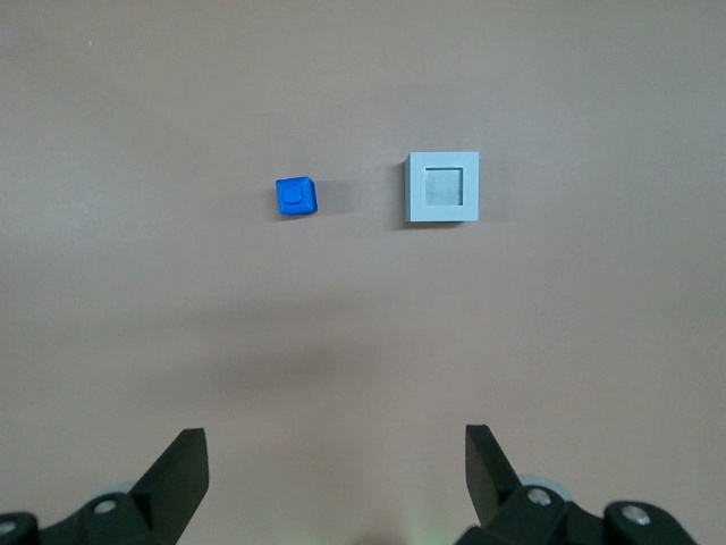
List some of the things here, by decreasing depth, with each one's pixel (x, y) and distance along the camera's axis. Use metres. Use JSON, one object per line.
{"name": "light blue square block", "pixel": [439, 186], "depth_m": 0.587}
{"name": "small blue cube", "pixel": [297, 195], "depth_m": 0.581}

